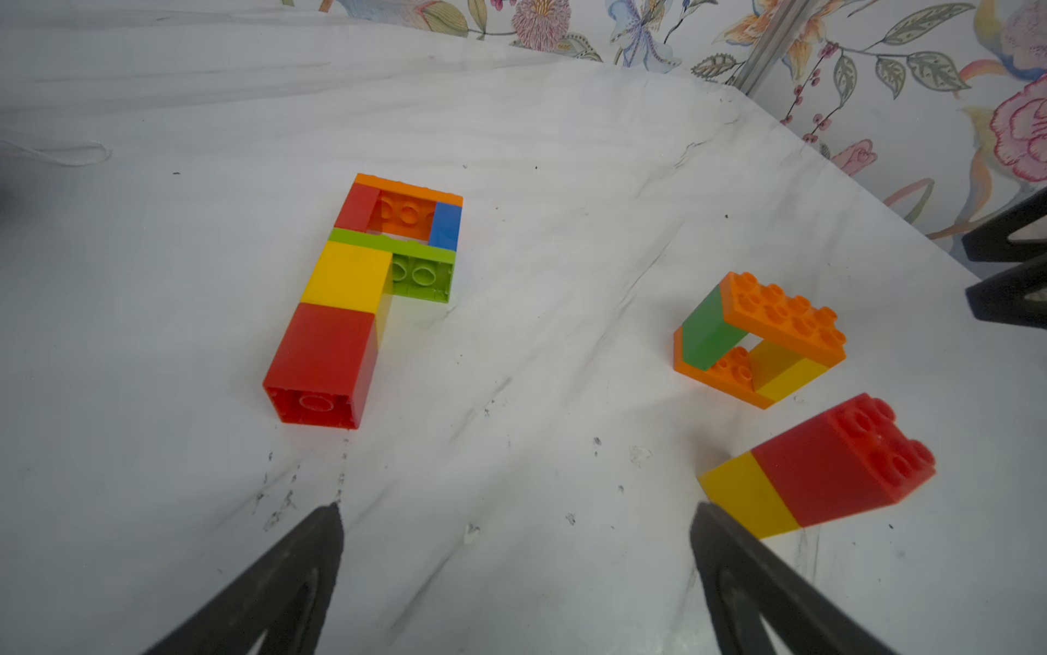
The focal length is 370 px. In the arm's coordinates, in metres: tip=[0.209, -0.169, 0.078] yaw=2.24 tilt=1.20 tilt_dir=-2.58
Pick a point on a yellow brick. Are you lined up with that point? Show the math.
Yellow brick: pixel (736, 485)
Spot straight below the gripper: (473, 572)
Offset right in the image ≈ 0.116 m
Offset up in the image ≈ 0.032 m
Image right, in the arm's axes = (cos(yaw), sin(yaw)) = (cos(2.24), sin(2.24)) = (-0.620, 0.784)
Image up, in the arm's axes = (-sin(yaw), cos(yaw)) = (-0.784, -0.620)
Move = offset right × image right + offset up × image up = 0.116 × (-0.620, 0.784) + 0.032 × (-0.784, -0.620) = (-0.097, 0.071) m
Target = tip + move = (0.209, -0.169) + (-0.097, 0.071) = (0.112, -0.098) m
Distance to move = √((-0.097)² + 0.071²) = 0.120 m
Lined up (within 0.02 m)? 0.120 ≥ 0.02, so no
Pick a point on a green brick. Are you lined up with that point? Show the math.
Green brick: pixel (710, 337)
Spot straight below the gripper: (473, 572)
Offset right in the image ≈ 0.117 m
Offset up in the image ≈ 0.101 m
Image right, in the arm's axes = (cos(yaw), sin(yaw)) = (cos(2.24), sin(2.24)) = (-0.620, 0.784)
Image up, in the arm's axes = (-sin(yaw), cos(yaw)) = (-0.784, -0.620)
Move = offset right × image right + offset up × image up = 0.117 × (-0.620, 0.784) + 0.101 × (-0.784, -0.620) = (-0.152, 0.029) m
Target = tip + move = (0.209, -0.169) + (-0.152, 0.029) = (0.057, -0.140) m
Distance to move = √((-0.152)² + 0.029²) = 0.155 m
Lined up (within 0.02 m)? 0.155 ≥ 0.02, so no
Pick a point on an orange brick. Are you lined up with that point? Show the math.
Orange brick: pixel (783, 319)
Spot straight below the gripper: (473, 572)
Offset right in the image ≈ 0.140 m
Offset up in the image ≈ 0.097 m
Image right, in the arm's axes = (cos(yaw), sin(yaw)) = (cos(2.24), sin(2.24)) = (-0.620, 0.784)
Image up, in the arm's axes = (-sin(yaw), cos(yaw)) = (-0.784, -0.620)
Move = offset right × image right + offset up × image up = 0.140 × (-0.620, 0.784) + 0.097 × (-0.784, -0.620) = (-0.163, 0.050) m
Target = tip + move = (0.209, -0.169) + (-0.163, 0.050) = (0.046, -0.119) m
Distance to move = √((-0.163)² + 0.050²) = 0.170 m
Lined up (within 0.02 m)? 0.170 ≥ 0.02, so no
